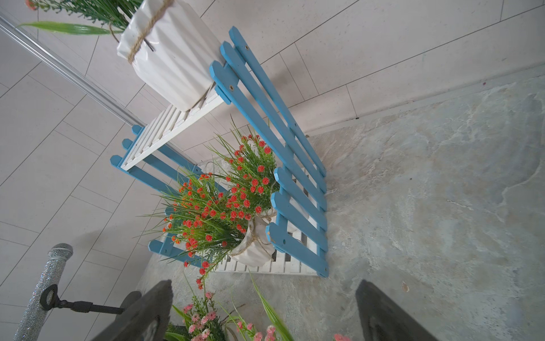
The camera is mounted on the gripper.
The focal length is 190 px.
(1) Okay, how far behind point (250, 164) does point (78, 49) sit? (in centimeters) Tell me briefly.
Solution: Around 27.3 centimetres, I think.
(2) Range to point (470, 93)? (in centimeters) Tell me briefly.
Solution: Around 31.9 centimetres.
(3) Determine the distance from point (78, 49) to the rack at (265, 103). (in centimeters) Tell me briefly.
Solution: It comes to 68.4 centimetres.
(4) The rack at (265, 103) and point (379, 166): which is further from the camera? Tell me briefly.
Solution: Point (379, 166) is further away.
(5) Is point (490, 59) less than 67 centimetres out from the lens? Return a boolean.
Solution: true
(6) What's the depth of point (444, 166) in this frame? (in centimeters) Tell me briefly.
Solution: It's 29.0 centimetres away.
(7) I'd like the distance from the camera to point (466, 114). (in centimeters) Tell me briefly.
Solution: That's 30.6 centimetres.
